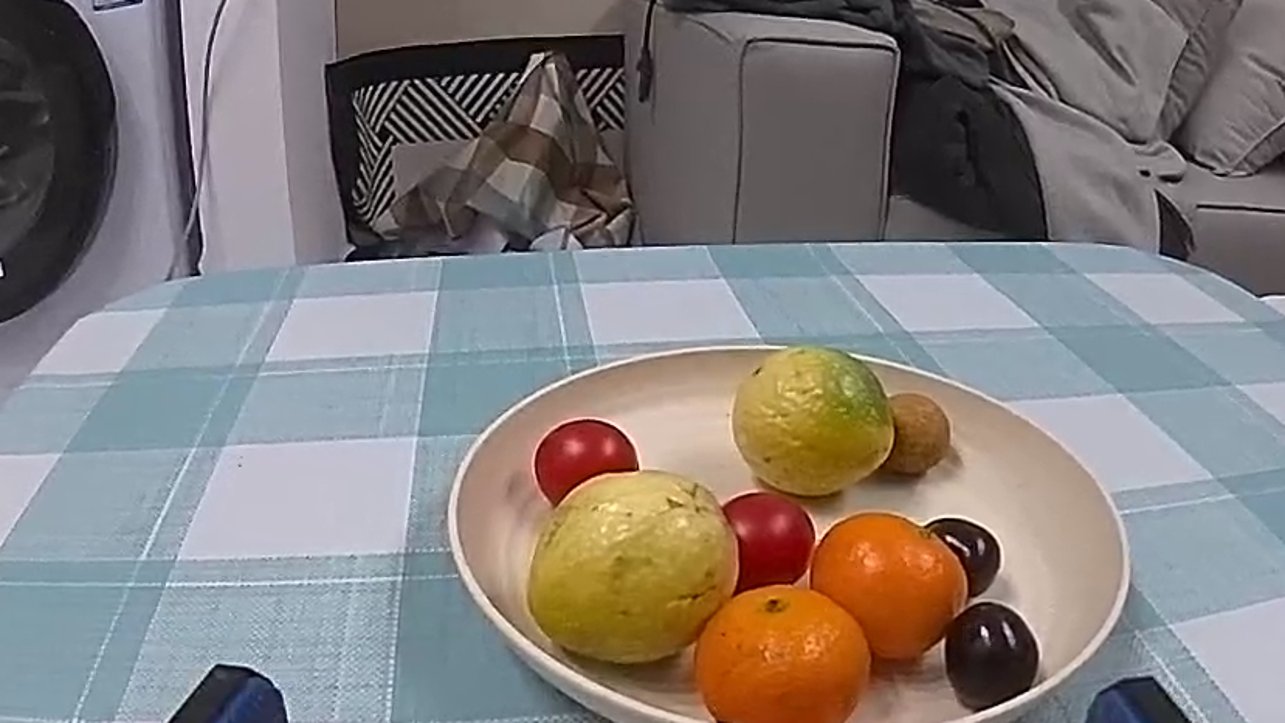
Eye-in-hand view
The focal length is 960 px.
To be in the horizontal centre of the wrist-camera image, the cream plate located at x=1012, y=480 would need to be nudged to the left.
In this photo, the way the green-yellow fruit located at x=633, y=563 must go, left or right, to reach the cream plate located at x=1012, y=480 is right.
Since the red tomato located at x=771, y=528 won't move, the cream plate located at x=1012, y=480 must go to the left in the image to meet it.
